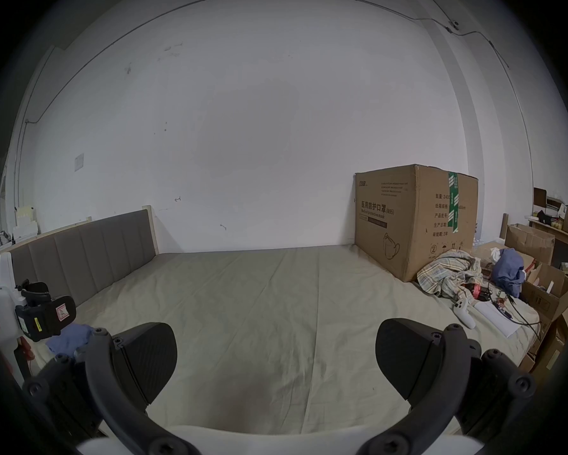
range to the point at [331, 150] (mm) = 1114
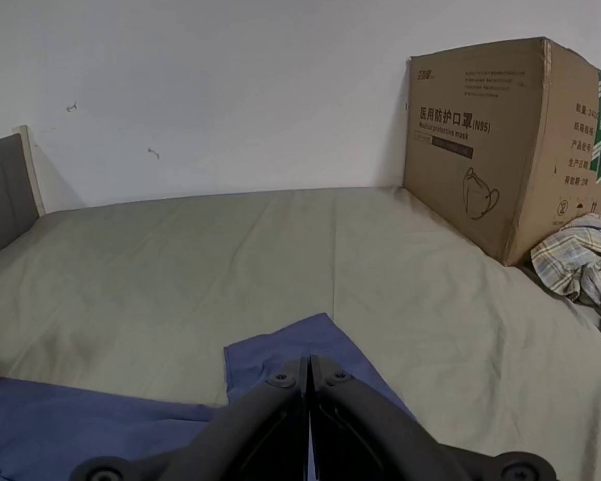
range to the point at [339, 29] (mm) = 805
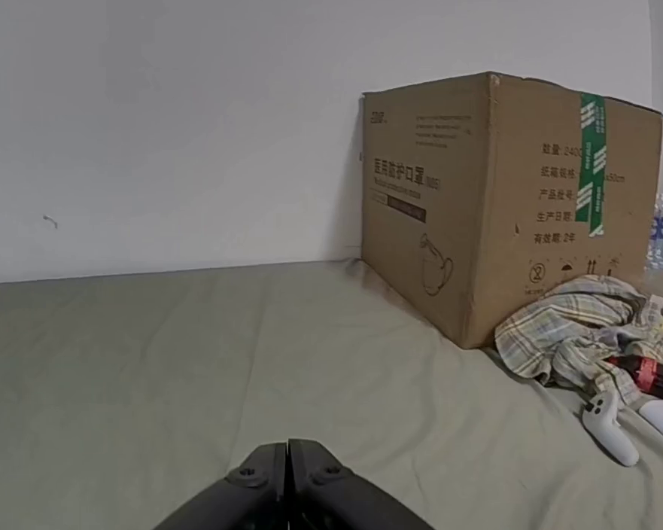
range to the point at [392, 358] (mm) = 732
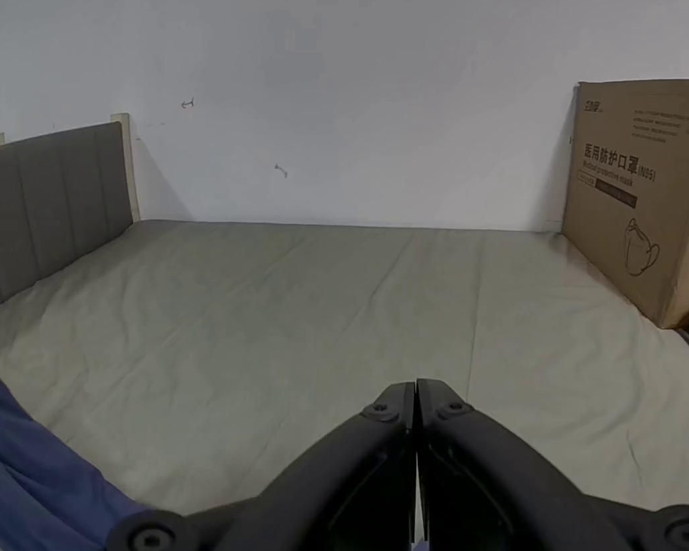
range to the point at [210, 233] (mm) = 1132
